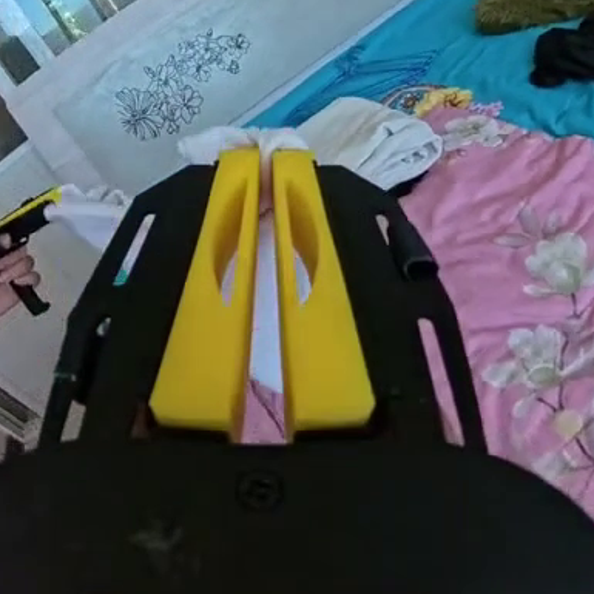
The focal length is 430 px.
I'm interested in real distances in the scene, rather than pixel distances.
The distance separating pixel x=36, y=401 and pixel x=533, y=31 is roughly 218 centimeters.
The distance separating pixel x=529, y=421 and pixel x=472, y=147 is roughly 50 centimeters.
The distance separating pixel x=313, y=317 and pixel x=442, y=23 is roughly 130 centimeters.
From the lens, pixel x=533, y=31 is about 83 centimeters away.
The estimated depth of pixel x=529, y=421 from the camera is 47 centimeters.
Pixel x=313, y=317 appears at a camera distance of 8 centimeters.
